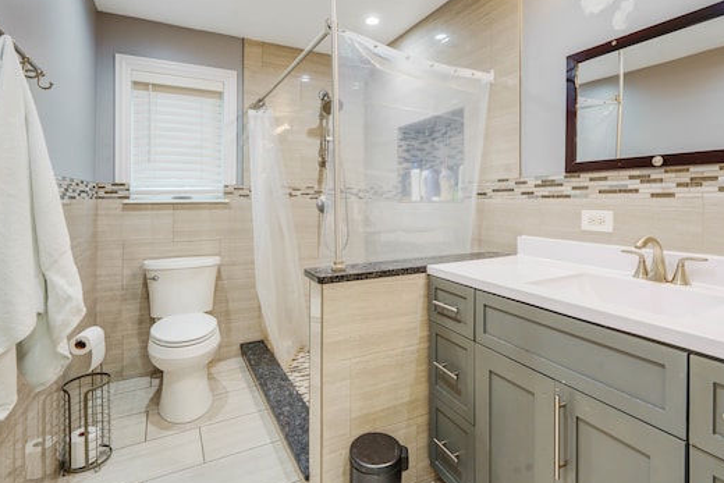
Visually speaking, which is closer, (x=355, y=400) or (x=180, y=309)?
(x=355, y=400)

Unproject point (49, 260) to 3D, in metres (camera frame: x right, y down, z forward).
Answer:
(-0.89, 0.05, 1.08)

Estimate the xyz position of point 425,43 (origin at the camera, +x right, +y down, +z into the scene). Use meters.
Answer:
(0.43, -1.33, 2.40)

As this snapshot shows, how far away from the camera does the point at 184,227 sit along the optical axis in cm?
264

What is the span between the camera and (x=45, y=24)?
4.97 ft

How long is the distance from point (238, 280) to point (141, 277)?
63 centimetres

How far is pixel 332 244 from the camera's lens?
1639 mm

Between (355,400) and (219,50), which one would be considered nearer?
(355,400)

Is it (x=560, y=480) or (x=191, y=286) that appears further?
(x=191, y=286)

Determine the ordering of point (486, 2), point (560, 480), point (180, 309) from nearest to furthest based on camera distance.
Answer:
point (560, 480), point (486, 2), point (180, 309)

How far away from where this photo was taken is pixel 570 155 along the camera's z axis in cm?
159

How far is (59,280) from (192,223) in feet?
5.30

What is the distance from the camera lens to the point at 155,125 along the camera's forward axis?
2.58 metres

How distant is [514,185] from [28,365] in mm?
2006

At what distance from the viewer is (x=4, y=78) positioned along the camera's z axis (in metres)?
0.99

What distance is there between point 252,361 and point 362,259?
53.9 inches

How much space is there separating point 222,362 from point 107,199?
4.50ft

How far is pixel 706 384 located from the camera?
2.47 feet

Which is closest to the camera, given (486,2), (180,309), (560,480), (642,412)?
(642,412)

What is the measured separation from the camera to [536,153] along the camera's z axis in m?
1.75

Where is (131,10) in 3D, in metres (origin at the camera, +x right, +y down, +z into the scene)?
(-1.48, -1.50, 2.35)

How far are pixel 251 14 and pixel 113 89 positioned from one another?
1033 mm

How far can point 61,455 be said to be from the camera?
5.77ft
